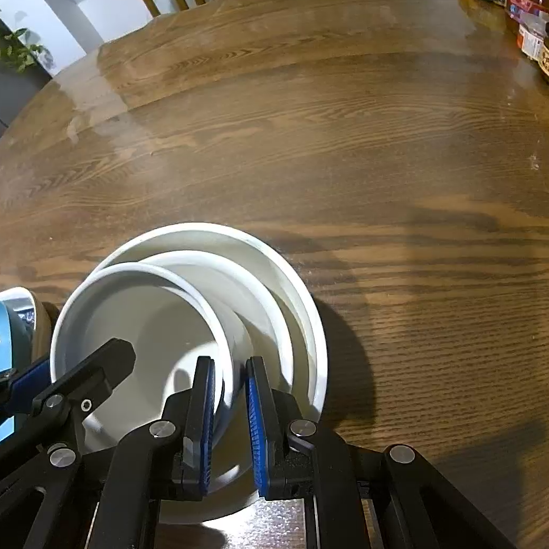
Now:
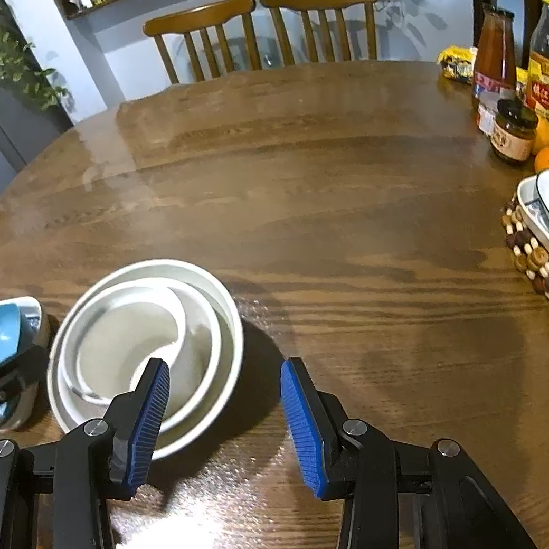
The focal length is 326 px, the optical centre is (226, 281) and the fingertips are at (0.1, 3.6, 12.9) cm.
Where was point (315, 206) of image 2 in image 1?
[361, 134]
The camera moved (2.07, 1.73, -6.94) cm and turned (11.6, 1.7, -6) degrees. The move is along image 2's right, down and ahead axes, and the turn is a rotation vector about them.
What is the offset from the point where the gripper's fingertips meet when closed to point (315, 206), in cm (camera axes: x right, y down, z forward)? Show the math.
Match in image 1: (361, 134)
Lens distortion: too large to triangulate
Estimated depth ≈ 30.8 cm
Right of the camera ≈ 8.8 cm
Down from the camera ≈ -7.4 cm
From the fingertips = (right, down, depth) - fingertips = (8.8, -7.4, 30.8) - (0.1, 3.6, 12.9) = (8.7, -11.0, 17.9) cm
Between the fingers? no
